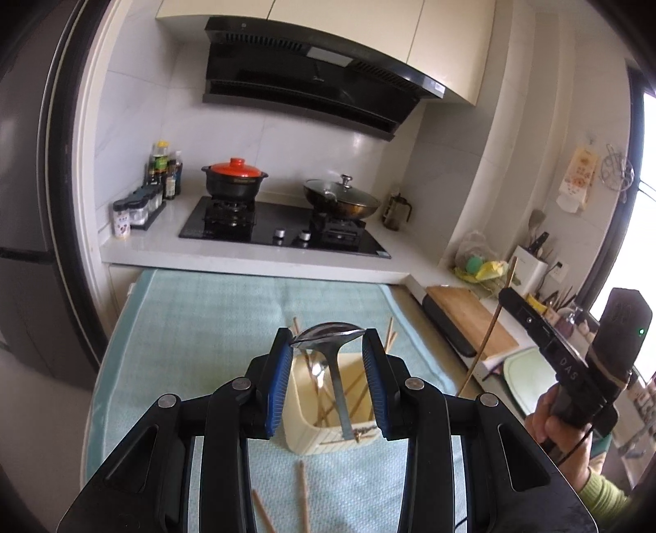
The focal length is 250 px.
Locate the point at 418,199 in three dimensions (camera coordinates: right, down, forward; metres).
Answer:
(0.467, -0.364, 1.180)

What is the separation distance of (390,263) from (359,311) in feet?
0.898

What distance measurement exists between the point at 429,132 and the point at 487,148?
0.403 m

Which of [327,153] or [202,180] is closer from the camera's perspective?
[202,180]

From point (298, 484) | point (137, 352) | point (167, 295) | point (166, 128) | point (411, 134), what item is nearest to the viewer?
point (298, 484)

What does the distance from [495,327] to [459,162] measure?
0.694m

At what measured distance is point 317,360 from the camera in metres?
0.354

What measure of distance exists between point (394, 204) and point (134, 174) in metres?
1.205

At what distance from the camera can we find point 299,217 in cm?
106.9

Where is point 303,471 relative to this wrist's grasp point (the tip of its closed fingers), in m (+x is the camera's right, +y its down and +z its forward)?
(-0.036, 0.279, 0.177)

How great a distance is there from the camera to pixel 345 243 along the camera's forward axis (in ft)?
3.114

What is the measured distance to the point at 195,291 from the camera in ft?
1.961

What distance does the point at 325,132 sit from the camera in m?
1.080

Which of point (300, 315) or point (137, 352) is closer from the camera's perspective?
point (137, 352)

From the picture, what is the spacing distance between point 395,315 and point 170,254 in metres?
0.681

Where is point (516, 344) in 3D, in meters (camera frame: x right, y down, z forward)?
(0.600, 0.229, 0.609)

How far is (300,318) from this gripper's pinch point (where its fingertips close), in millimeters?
512

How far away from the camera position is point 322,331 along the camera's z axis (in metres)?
0.111

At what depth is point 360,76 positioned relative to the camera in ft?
2.578

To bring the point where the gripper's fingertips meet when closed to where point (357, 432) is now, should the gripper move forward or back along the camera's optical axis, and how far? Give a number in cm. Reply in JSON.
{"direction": "forward", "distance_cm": 17.0}

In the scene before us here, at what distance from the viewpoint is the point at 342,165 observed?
47.04 inches

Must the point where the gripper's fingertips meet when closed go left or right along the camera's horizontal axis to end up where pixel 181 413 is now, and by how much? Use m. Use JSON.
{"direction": "left", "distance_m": 0.047}

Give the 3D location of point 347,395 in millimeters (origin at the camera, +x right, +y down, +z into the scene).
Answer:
(36, 205, 383)

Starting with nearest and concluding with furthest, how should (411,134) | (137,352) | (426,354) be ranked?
(137,352)
(426,354)
(411,134)

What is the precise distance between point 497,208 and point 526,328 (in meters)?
1.015

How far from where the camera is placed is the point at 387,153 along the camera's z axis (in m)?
1.211

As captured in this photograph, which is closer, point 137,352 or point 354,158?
point 137,352
